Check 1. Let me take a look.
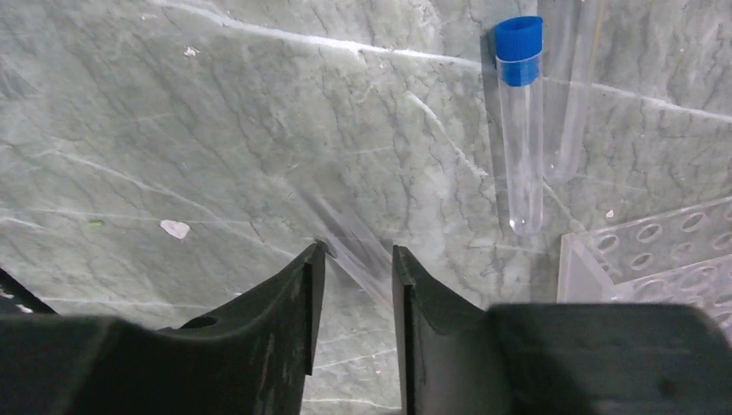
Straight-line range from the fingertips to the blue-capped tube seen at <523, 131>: 7.6 cm.
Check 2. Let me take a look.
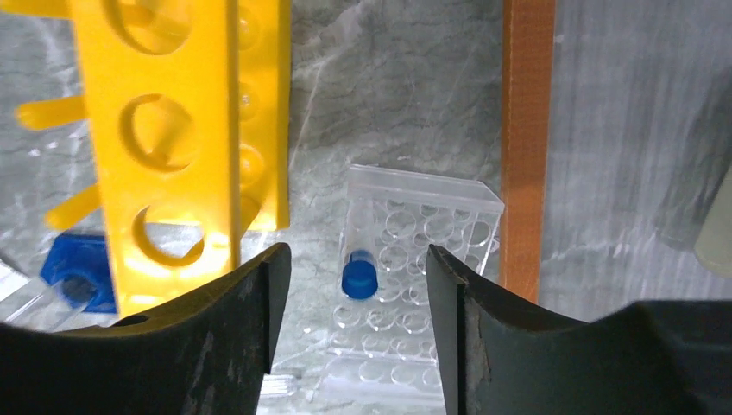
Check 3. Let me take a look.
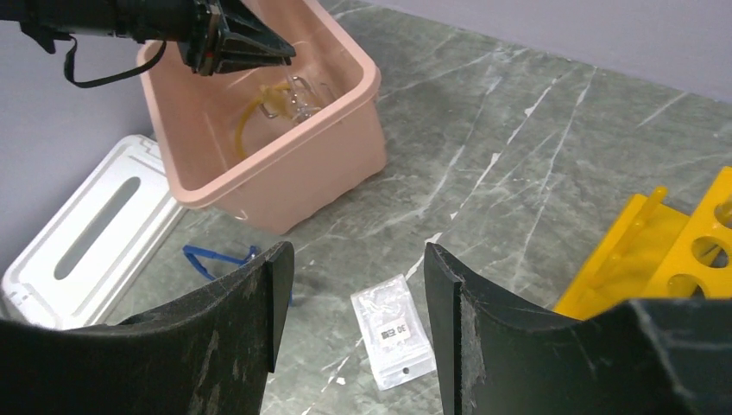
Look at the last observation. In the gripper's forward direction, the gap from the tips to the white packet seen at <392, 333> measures 5.6 cm.
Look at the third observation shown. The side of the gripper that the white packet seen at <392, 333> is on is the right.
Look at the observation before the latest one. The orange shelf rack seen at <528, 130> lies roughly 10.0 cm from the fingertips.
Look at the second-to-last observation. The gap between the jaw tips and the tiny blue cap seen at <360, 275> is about 1.9 cm.
